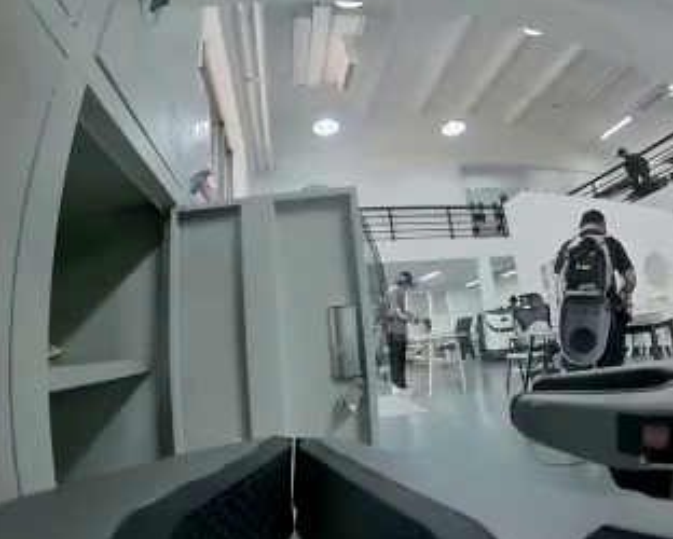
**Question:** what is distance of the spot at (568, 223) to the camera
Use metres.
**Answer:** 6.04

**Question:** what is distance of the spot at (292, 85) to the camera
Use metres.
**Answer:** 4.88

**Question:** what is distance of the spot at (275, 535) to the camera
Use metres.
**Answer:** 0.09

